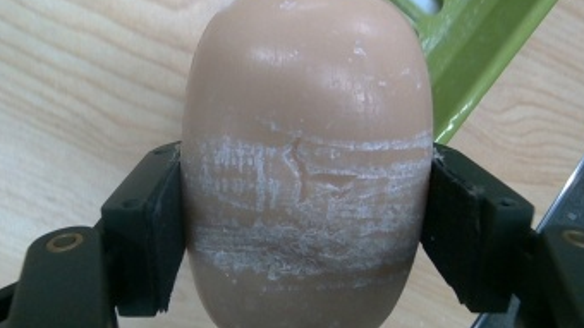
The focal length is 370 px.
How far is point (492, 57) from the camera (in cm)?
13.6
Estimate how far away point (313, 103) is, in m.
0.068
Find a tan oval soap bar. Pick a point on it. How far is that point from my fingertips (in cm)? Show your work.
Where the fingertips would meet: pixel (308, 177), depth: about 11.2 cm
Tan oval soap bar: pixel (306, 145), depth: about 6.9 cm
Ahead = object depth - fingertip depth = 6.9 - 11.2 = -4.3 cm
Right of the fingertips: about -0.4 cm
Down from the fingertips: about -0.9 cm
Distance = sqrt(ahead^2 + right^2 + down^2) = sqrt((-4.3)^2 + (-0.4)^2 + (-0.9)^2) = 4.4 cm
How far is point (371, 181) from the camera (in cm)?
7.3
